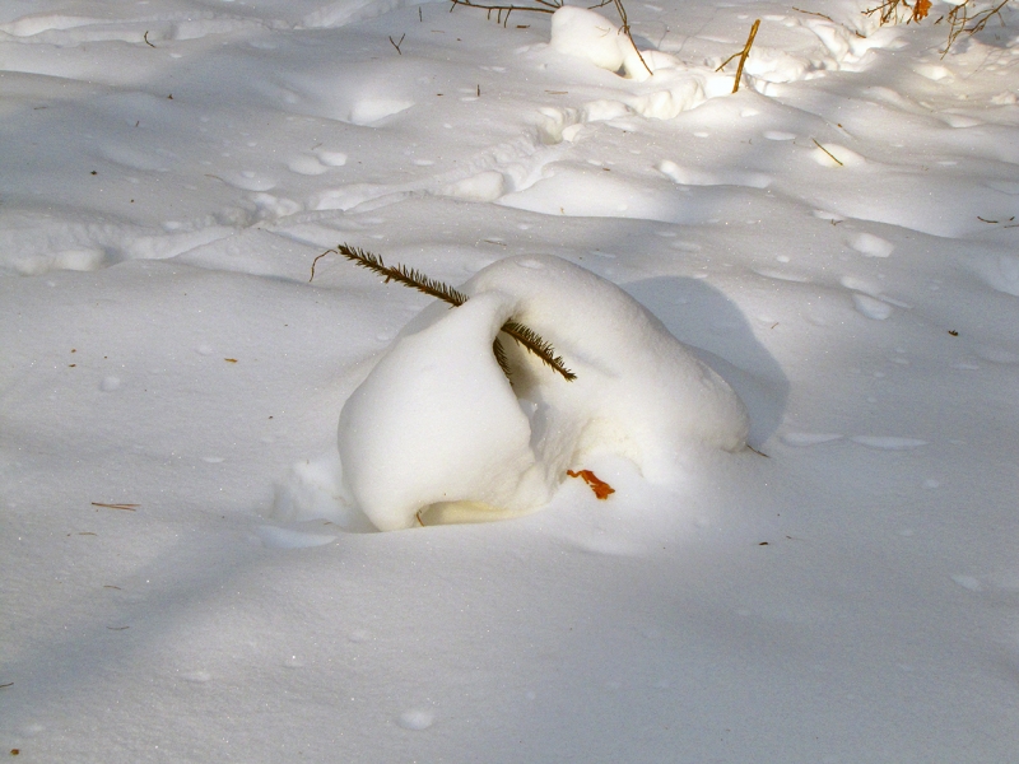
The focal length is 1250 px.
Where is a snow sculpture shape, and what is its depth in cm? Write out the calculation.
Location: (534, 417)
Edges: (339, 443), (702, 363)
Apparent size = sqrt((702 - 339)^2 + (443 - 363)^2) = 372 px
Physical size: about 43.2 cm
Depth = focal length * physical size / apparent size = 1250 * 43.2 / 372 = 145.2 cm
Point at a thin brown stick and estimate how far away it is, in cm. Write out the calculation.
Location: (455, 301)
Edges: (327, 250), (575, 374)
Apparent size = sqrt((575 - 327)^2 + (374 - 250)^2) = 277 px
Physical size: about 31.8 cm
Depth = focal length * physical size / apparent size = 1250 * 31.8 / 277 = 143.5 cm
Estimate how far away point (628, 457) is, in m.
1.51
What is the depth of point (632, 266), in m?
2.08
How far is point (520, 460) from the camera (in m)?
1.41
